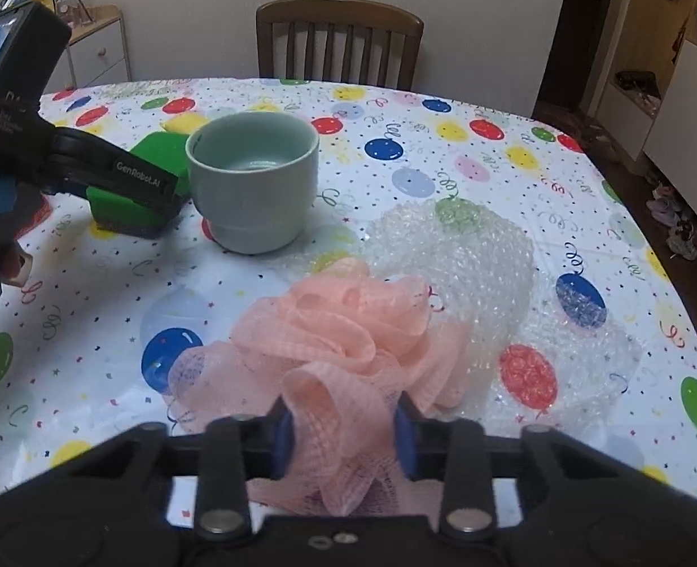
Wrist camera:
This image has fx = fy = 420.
**I need the actual distance from pixel column 123, row 448 to pixel column 117, row 431, not the on-screen one. I need it in cm. Just the number.**
14.4

**Tell me which of pixel column 78, row 266 and pixel column 117, row 431 sits nearer to the lens.**
pixel column 117, row 431

**Roughly how far is pixel column 521, row 32 from pixel column 78, row 266 in the actual scene? I need it in cm. Just the number.**
125.7

**the depth at pixel column 224, row 46? I need it in cm. Just the number.**
106.9

**Checking: how far is pixel column 51, row 310 from pixel column 224, row 46? I need it in cm. Just the number.**
111.1

**pixel column 123, row 448 vs pixel column 516, row 404, which is further away**
pixel column 516, row 404

